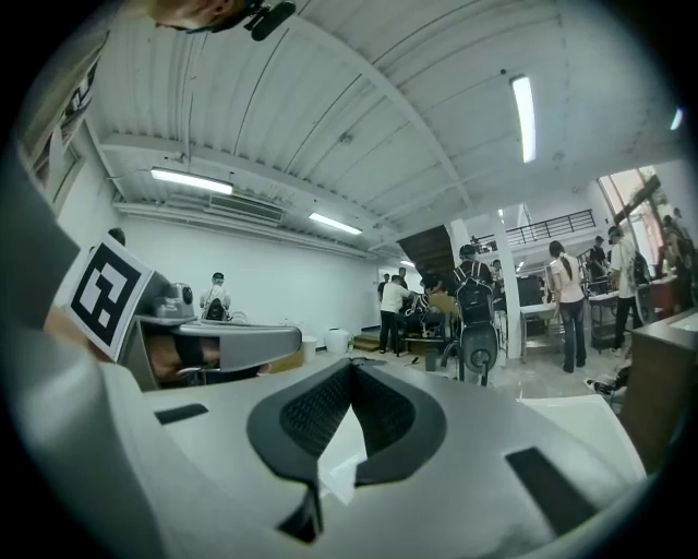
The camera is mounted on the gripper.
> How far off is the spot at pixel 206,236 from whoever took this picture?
Depth: 247 cm.
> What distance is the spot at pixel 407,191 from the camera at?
Maybe 249 cm.
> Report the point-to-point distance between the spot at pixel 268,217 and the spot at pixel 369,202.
I'd say 182 cm.
